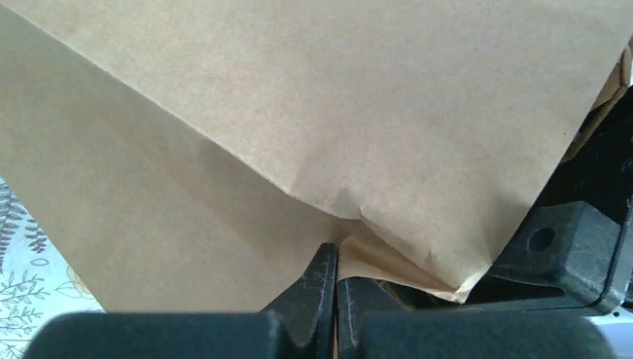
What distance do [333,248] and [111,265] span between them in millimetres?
142

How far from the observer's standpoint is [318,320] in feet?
0.25

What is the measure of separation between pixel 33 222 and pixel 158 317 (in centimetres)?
30.7

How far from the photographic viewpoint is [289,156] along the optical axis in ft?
0.43

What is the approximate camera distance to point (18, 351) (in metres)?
0.27

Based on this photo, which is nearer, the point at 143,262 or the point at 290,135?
the point at 290,135

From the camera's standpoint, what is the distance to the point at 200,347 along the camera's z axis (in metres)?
0.03

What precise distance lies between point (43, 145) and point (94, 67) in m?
0.10

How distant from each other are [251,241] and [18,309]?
207 mm

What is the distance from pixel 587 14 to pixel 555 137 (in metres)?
0.04

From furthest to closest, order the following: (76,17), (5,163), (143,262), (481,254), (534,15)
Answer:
(5,163)
(143,262)
(76,17)
(534,15)
(481,254)

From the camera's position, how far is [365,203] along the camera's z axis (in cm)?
11.7

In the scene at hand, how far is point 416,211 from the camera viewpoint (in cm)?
11.4

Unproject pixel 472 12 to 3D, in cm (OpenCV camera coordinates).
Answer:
(5.1, -5.4, 13.4)

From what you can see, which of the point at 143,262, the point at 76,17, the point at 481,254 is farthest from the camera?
the point at 143,262

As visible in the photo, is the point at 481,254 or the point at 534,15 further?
the point at 534,15

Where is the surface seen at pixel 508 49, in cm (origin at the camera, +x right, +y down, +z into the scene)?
(6.0, -4.1, 12.8)

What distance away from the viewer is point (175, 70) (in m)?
0.15

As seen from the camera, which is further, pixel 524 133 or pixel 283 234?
pixel 283 234

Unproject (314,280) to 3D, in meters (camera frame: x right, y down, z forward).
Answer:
(0.000, 0.025, 0.103)

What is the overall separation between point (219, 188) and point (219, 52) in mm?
49

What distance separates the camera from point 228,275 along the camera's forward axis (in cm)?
17.2

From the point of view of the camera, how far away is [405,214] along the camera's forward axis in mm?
114
